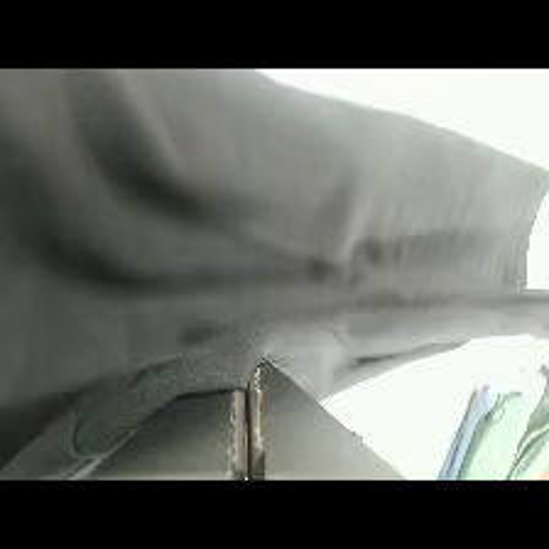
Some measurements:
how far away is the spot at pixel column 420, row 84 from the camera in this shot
~35.6 centimetres.
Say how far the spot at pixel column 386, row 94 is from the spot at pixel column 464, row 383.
~42.9 centimetres.
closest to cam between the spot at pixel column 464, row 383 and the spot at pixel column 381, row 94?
The spot at pixel column 381, row 94.
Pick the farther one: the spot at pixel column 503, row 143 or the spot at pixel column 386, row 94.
The spot at pixel column 503, row 143.
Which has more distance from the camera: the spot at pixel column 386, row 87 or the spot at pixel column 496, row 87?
The spot at pixel column 496, row 87.
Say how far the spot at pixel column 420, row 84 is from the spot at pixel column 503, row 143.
~17.4 centimetres.
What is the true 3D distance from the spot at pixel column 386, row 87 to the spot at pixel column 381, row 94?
~0.5 centimetres.
